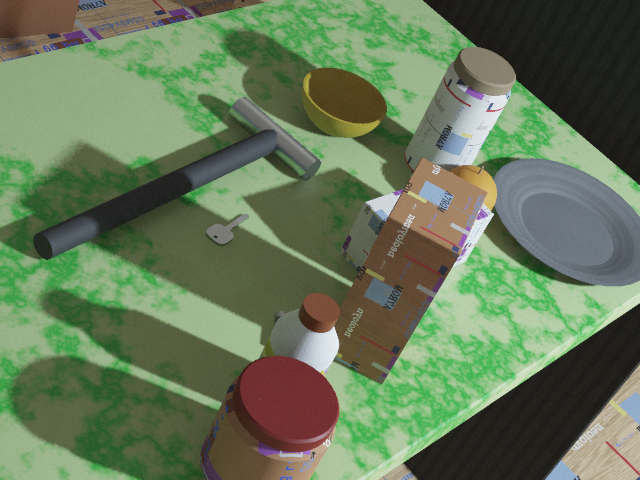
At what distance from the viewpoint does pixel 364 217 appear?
108.9 centimetres

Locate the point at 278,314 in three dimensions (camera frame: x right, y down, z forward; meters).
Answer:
(-0.037, 0.066, 1.026)

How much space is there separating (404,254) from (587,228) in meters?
0.43

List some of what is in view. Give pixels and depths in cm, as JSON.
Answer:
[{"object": "jar", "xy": [271, 423], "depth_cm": 82.6}, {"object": "hammer", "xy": [183, 180], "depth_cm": 109.0}]

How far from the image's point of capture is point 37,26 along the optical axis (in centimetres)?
241.3

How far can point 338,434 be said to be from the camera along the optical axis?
0.97 meters

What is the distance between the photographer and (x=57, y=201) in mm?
1048

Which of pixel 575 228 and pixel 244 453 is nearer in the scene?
pixel 244 453

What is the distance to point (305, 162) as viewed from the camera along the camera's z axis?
1.17m

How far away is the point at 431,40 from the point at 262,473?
2.580 feet

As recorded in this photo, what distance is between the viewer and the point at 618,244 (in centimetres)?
128.7

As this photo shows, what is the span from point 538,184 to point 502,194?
0.07 meters

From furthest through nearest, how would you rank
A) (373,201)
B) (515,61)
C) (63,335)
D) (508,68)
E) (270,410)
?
(515,61), (508,68), (373,201), (63,335), (270,410)

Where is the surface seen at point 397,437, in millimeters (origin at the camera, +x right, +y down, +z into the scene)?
(66, 169, 986)

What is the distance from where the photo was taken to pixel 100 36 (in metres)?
2.51

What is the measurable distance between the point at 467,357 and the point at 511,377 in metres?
0.05

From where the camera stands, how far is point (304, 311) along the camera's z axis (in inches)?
34.99

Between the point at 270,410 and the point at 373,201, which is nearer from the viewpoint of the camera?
the point at 270,410
